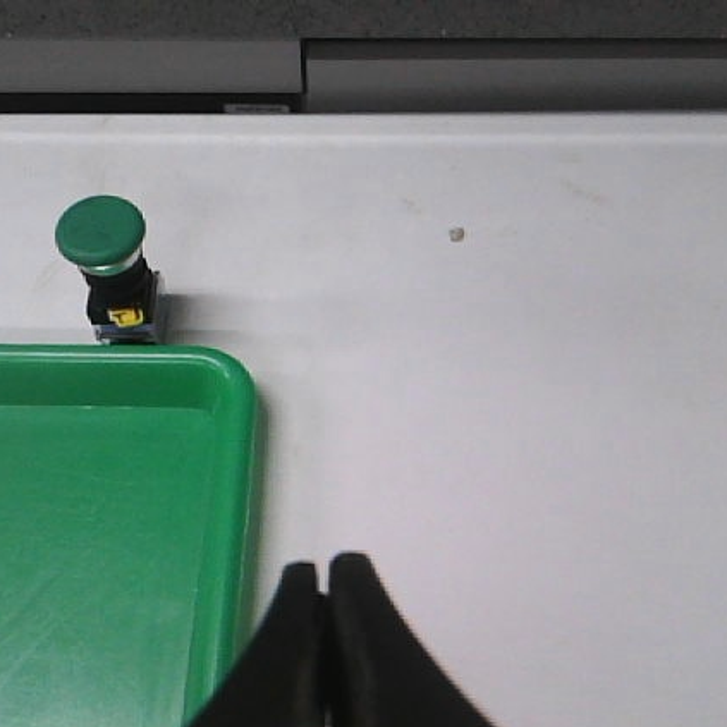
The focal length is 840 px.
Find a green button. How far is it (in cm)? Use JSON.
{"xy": [102, 231], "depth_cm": 36.2}
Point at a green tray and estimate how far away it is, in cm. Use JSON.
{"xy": [12, 523], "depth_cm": 37.5}
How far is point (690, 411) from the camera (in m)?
0.401
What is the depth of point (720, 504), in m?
0.377
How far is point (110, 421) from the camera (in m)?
0.401
